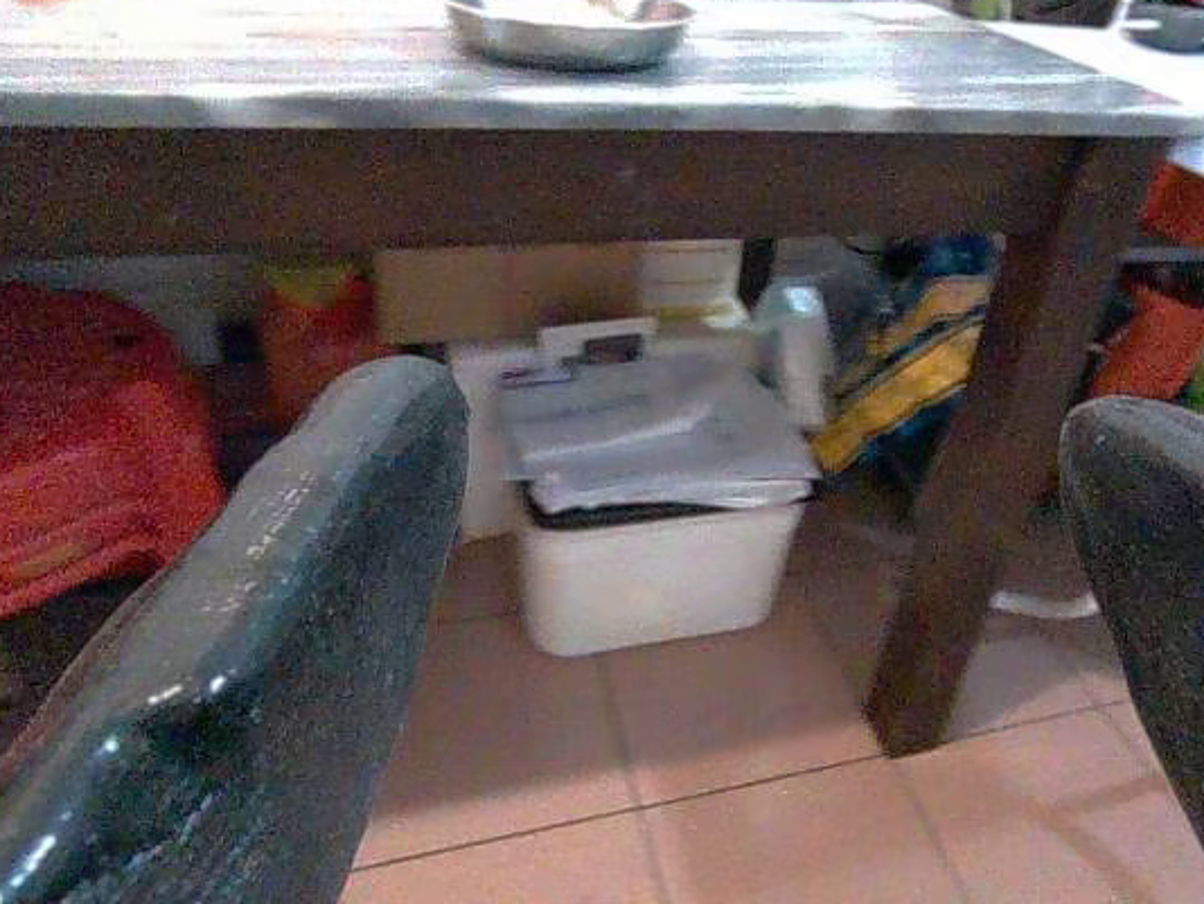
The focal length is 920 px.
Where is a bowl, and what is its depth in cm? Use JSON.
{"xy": [553, 34], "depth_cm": 48.6}
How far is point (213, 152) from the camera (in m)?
0.447
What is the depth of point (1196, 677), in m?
0.077
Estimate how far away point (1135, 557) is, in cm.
8.7
